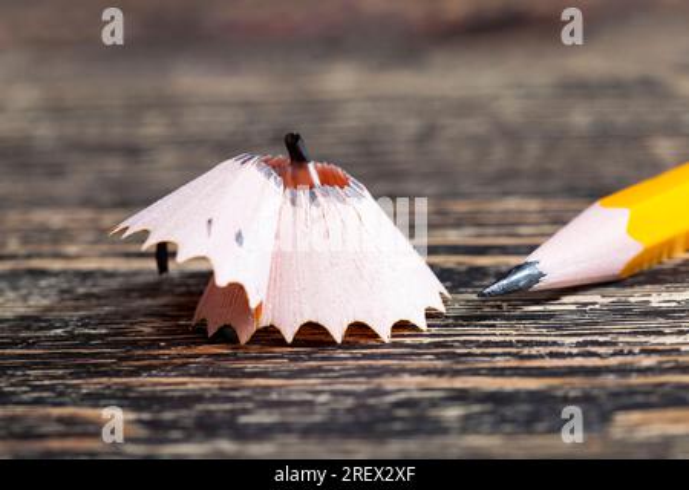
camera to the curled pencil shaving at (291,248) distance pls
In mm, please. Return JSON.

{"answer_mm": 153}

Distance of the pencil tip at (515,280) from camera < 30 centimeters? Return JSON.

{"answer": true}

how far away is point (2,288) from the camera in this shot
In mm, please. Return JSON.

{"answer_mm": 173}

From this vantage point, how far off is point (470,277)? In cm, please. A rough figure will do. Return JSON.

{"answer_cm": 17}

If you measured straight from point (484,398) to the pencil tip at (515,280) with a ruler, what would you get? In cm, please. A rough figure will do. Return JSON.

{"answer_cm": 2}

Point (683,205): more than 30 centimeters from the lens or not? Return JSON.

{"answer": false}

